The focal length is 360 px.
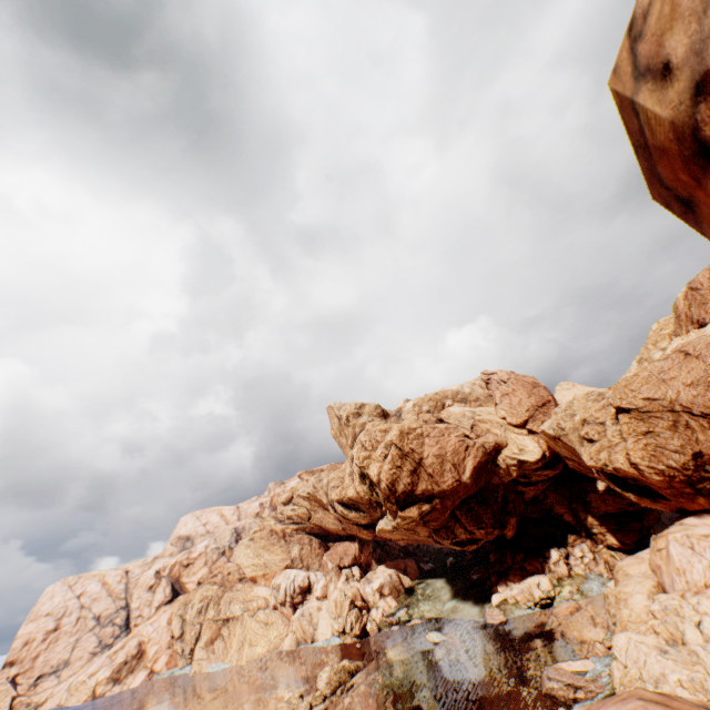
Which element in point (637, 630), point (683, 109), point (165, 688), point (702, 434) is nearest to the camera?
point (683, 109)

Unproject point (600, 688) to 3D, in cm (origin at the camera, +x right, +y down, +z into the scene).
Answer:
(2194, 2977, 3170)

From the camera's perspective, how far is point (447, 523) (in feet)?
213

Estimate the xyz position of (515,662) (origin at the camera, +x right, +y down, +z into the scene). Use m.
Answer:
(19.21, 36.88, 42.53)

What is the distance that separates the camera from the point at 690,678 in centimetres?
2452

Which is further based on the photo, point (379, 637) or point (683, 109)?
point (379, 637)

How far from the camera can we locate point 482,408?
73062mm

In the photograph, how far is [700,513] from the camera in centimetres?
3600

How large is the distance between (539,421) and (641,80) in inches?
2820

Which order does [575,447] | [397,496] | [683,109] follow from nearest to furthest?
[683,109], [575,447], [397,496]

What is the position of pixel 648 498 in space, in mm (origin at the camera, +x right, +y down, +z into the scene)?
(32158, 15745, 38906)

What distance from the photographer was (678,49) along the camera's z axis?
2.01 meters

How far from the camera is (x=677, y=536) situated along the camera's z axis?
3253 centimetres

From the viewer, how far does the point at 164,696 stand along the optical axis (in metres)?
67.2

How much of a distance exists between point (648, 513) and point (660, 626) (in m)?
44.4

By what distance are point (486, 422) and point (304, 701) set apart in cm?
4966

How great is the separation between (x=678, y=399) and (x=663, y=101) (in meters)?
45.2

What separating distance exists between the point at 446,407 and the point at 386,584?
4167 cm

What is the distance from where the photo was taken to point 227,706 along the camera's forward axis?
2122 inches

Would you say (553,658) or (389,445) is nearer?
(553,658)

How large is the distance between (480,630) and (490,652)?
30.7 ft

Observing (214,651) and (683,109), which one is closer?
(683,109)

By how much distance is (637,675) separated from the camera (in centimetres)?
2631
